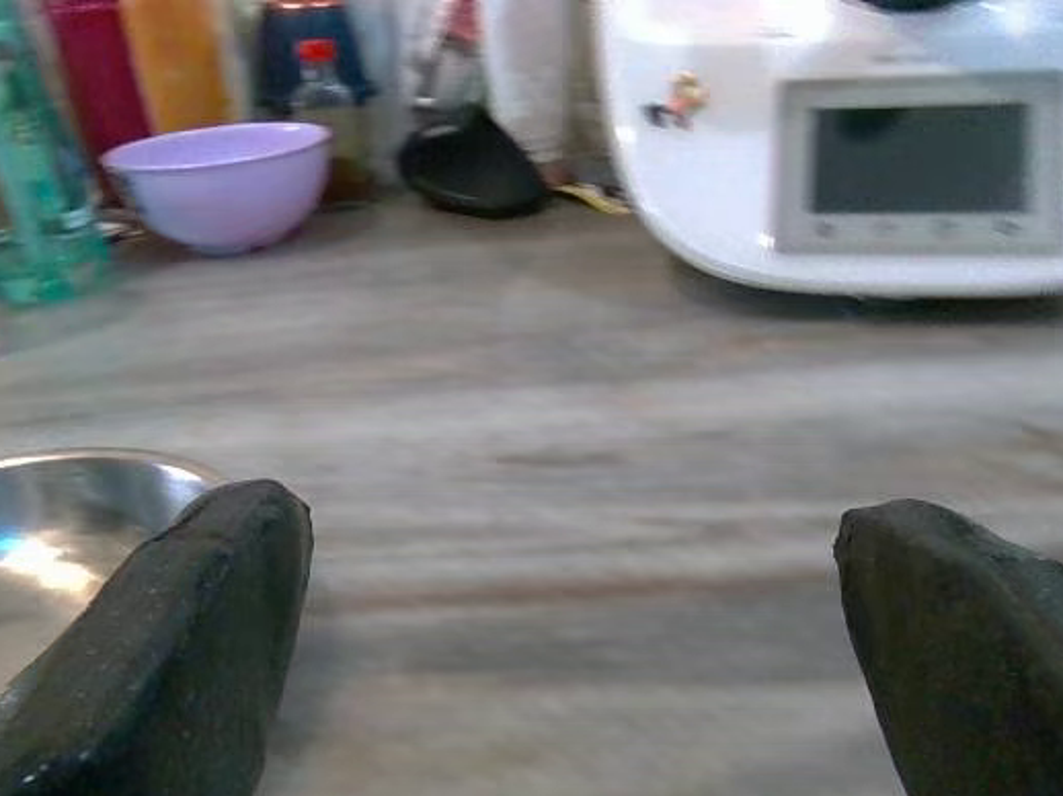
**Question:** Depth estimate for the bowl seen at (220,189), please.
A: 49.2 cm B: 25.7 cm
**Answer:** A

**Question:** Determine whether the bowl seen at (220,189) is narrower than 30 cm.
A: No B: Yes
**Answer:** B

